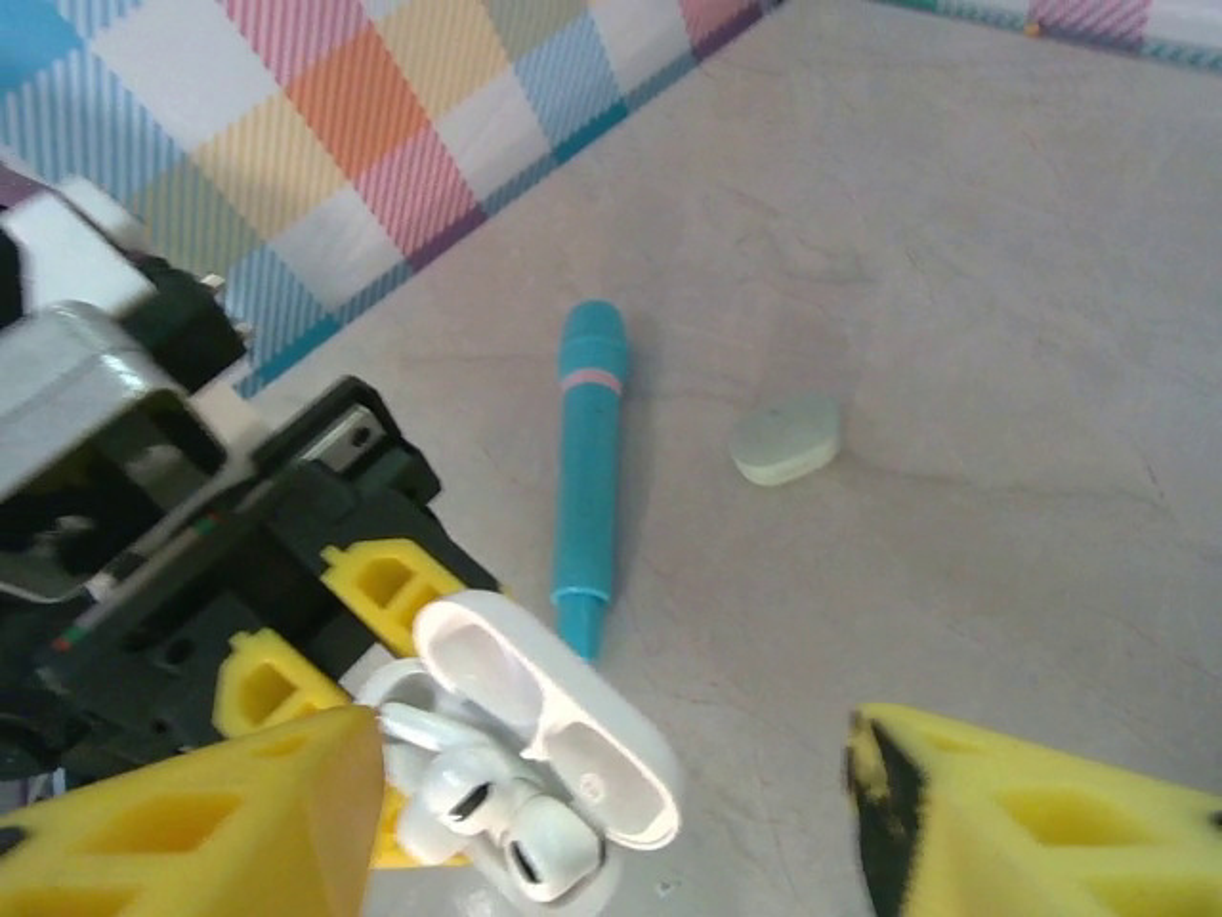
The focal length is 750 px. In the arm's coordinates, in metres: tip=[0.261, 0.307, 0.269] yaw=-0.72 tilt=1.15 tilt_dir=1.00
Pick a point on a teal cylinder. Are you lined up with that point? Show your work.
Teal cylinder: at (589, 469)
Going straight down, the gripper lands at: (701, 825)
Error right in the image ~ -0.086 m
Error up in the image ~ 0.227 m
Image right, in the arm's axes = (cos(yaw), sin(yaw)) = (cos(-0.72), sin(-0.72)) = (0.752, -0.659)
Image up, in the arm's axes = (-sin(yaw), cos(yaw)) = (0.659, 0.752)
Move = error right * image right + error up * image up = -0.086 * (0.752, -0.659) + 0.227 * (0.659, 0.752) = (0.085, 0.227) m
Goal = tip + move = (0.261, 0.307) + (0.085, 0.227) = (0.346, 0.534) m
Distance to move = sqrt(0.085**2 + 0.227**2) = 0.242 m
Lined up (within 0.02 m)? 0.242 >= 0.02, so no
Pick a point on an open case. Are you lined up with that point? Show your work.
Open case: at (554, 736)
Going straight down, the gripper lands at: (701, 825)
Error right in the image ~ -0.022 m
Error up in the image ~ 0.015 m
Image right, in the arm's axes = (cos(yaw), sin(yaw)) = (cos(-0.72), sin(-0.72)) = (0.752, -0.659)
Image up, in the arm's axes = (-sin(yaw), cos(yaw)) = (0.659, 0.752)
Move = error right * image right + error up * image up = -0.022 * (0.752, -0.659) + 0.015 * (0.659, 0.752) = (-0.007, 0.026) m
Goal = tip + move = (0.261, 0.307) + (-0.007, 0.026) = (0.254, 0.333) m
Distance to move = sqrt((-0.007)**2 + 0.026**2) = 0.027 m
Lined up (within 0.02 m)? 0.027 >= 0.02, so no
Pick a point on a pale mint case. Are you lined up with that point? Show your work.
Pale mint case: at (785, 440)
Going straight down, the gripper lands at: (701, 825)
Error right in the image ~ 0.021 m
Error up in the image ~ 0.220 m
Image right, in the arm's axes = (cos(yaw), sin(yaw)) = (cos(-0.72), sin(-0.72)) = (0.752, -0.659)
Image up, in the arm's axes = (-sin(yaw), cos(yaw)) = (0.659, 0.752)
Move = error right * image right + error up * image up = 0.021 * (0.752, -0.659) + 0.220 * (0.659, 0.752) = (0.161, 0.152) m
Goal = tip + move = (0.261, 0.307) + (0.161, 0.152) = (0.422, 0.459) m
Distance to move = sqrt(0.161**2 + 0.152**2) = 0.221 m
Lined up (within 0.02 m)? 0.221 >= 0.02, so no
